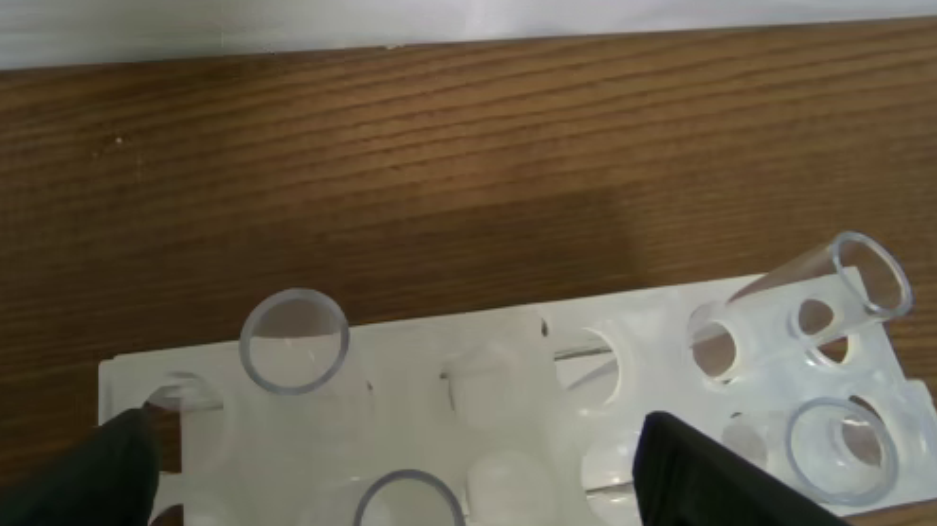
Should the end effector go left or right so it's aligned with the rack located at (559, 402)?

Right.

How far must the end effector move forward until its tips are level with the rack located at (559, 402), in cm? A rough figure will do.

Approx. 3 centimetres.

